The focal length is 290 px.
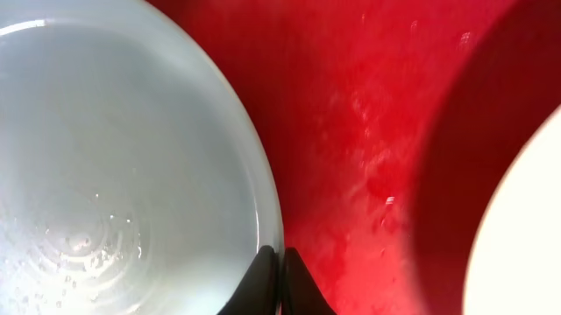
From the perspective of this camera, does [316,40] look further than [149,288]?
No

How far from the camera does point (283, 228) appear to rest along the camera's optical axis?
0.108 m

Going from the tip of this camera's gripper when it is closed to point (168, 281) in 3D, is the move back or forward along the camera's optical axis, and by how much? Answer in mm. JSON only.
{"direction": "forward", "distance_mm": 25}

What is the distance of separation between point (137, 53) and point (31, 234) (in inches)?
3.65

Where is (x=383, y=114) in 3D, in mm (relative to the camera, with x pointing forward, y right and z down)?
(99, 37, -15)

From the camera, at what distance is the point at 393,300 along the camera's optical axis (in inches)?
4.13

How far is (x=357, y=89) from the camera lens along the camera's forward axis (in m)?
0.099

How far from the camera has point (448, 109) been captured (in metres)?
0.095

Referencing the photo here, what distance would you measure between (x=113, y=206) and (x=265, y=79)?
0.270 feet

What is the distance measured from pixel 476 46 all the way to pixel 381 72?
3.0 centimetres

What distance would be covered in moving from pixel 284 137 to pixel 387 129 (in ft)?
0.118

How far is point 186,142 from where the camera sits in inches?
4.30

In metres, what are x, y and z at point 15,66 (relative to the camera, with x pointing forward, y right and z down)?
(0.109, -0.101, -0.035)

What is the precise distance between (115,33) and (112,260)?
93 millimetres

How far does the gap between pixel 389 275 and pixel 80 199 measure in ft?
0.419

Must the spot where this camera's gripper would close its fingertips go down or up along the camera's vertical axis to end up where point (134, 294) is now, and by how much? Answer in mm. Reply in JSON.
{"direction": "down", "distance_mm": 25}

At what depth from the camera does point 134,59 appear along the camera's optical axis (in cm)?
10.5

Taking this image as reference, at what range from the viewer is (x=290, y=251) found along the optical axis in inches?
3.41

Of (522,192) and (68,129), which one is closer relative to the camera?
(522,192)

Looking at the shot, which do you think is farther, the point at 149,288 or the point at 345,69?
the point at 149,288

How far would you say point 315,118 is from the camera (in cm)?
10.2

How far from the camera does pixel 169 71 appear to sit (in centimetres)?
10.4

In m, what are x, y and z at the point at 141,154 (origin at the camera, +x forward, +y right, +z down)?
(0.112, -0.054, -0.001)

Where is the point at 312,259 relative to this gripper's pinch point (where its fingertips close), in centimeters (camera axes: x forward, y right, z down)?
(1.3, 1.3, 0.4)

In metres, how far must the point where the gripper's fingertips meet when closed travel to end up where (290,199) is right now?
0.023
